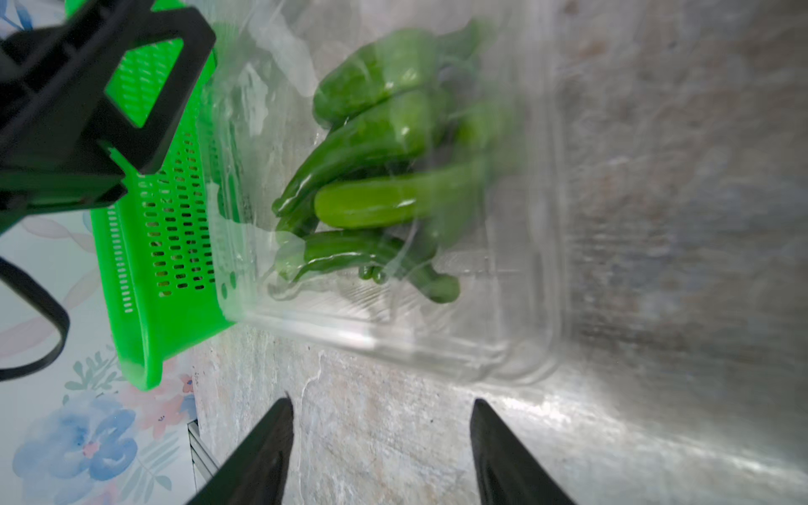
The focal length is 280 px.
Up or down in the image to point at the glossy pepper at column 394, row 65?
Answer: up
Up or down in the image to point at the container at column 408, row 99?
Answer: up
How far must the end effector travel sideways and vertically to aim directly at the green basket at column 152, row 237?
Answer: left: 17.7cm, up: 0.2cm
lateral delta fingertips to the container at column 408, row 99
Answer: right: 0.7cm
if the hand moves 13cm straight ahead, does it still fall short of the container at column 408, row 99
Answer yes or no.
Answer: no
